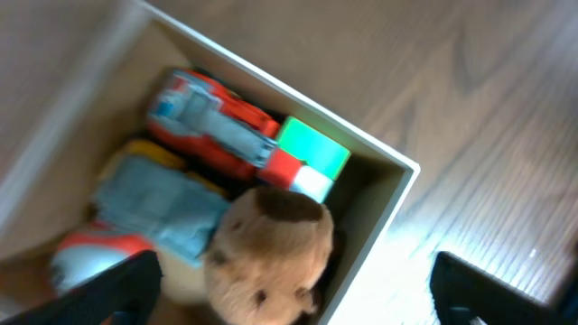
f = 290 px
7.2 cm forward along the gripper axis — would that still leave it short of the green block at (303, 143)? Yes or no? yes
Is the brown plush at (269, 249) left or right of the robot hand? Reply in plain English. Compared with the jaws, the brown plush at (269, 249) is off to the left.
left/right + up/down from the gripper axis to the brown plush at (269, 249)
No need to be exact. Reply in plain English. The in-plane displacement from the gripper axis to the brown plush at (269, 249) amounts to 1 cm to the left and 3 cm down.
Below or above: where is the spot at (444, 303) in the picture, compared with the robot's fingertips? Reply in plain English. The spot at (444, 303) appears below the robot's fingertips in the picture.
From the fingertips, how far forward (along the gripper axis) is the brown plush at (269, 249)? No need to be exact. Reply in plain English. Measured along the approach axis, the fingertips are short of the brown plush at (269, 249) by 4 cm.
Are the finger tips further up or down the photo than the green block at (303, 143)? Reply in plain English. The finger tips are further down in the photo.
